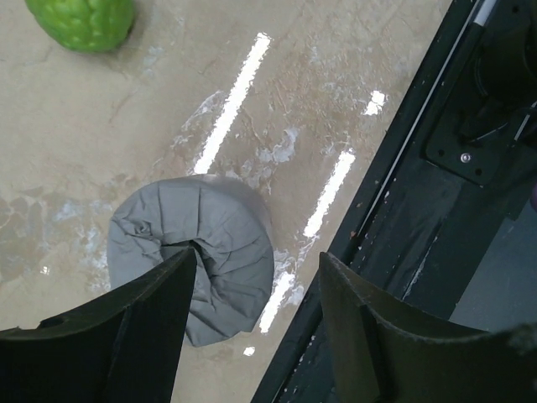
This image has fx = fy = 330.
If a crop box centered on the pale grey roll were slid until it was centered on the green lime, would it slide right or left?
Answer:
left
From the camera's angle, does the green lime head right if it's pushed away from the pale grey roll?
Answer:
no
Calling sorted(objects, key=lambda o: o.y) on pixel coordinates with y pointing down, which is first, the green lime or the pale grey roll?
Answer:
the green lime
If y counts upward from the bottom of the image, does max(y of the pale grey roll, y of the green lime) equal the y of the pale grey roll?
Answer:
no
